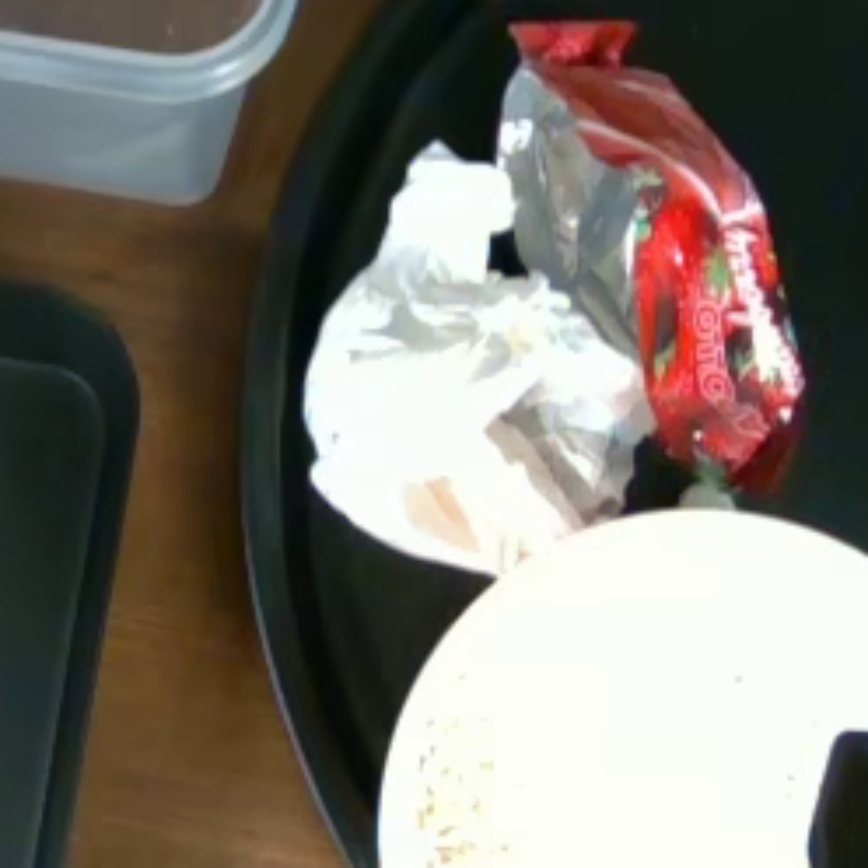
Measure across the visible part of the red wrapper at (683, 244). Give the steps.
Actual span ~ 11.5 cm
Edges: (603, 24), (770, 484)
Span in pixels = sqrt((770 - 603)**2 + (484 - 24)**2) = 489 px
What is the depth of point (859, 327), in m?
0.279
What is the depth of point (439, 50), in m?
0.278
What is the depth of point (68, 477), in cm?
26.3
